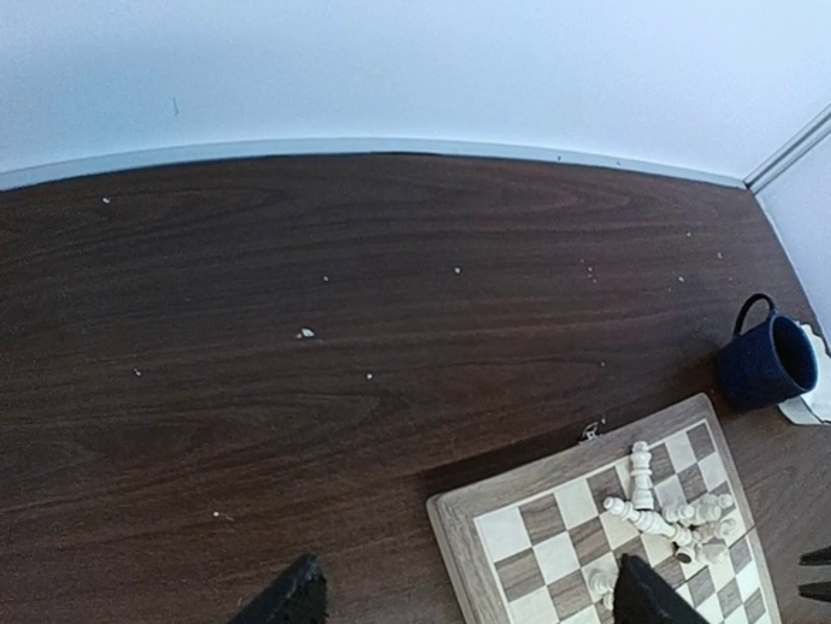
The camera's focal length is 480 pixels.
Considering the board at (525,533) and the blue mug at (767,365), the one nearest the gripper tips turns out to be the board.
